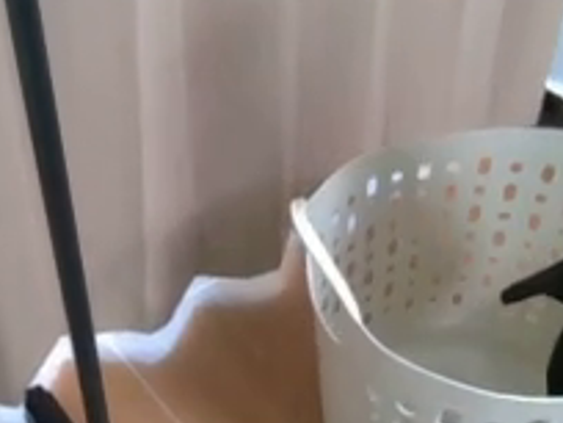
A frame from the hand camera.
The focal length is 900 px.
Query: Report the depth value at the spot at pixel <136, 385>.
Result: 118.1 cm
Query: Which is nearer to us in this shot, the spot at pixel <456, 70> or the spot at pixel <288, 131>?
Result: the spot at pixel <288, 131>
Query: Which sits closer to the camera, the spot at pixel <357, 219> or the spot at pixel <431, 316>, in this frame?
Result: the spot at pixel <357, 219>
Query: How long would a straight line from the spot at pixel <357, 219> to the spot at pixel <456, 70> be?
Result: 46.1 cm
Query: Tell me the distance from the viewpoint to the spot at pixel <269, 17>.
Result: 103.0 cm
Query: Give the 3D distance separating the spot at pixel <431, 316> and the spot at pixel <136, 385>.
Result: 39.5 cm
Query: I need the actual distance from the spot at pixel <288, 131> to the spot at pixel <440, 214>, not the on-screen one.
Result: 21.9 cm
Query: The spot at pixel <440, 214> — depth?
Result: 110.3 cm
